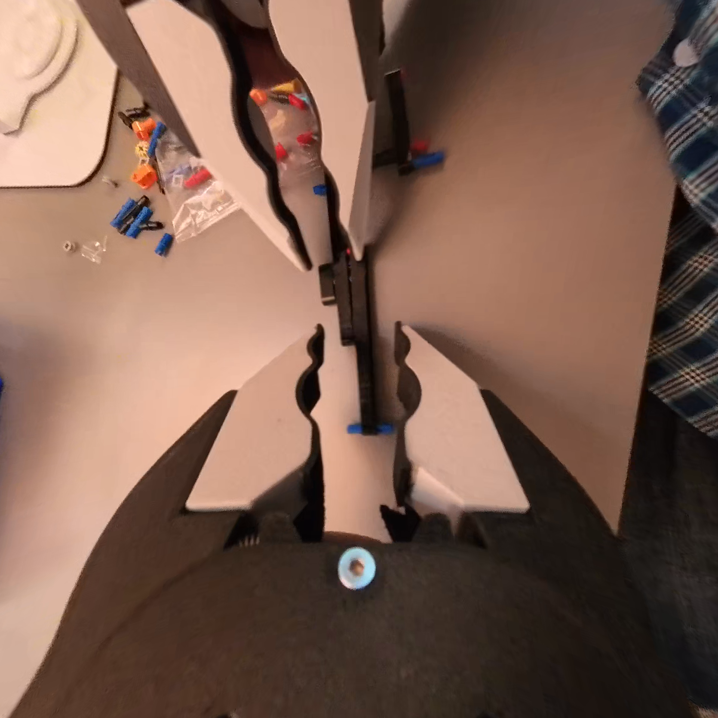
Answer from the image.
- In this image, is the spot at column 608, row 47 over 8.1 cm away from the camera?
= yes
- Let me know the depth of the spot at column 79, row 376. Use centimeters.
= 21.9
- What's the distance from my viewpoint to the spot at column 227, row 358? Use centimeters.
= 18.8
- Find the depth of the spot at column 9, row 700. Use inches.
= 8.7
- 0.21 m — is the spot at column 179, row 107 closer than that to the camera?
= yes
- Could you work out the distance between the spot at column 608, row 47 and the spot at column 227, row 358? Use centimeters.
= 25.3
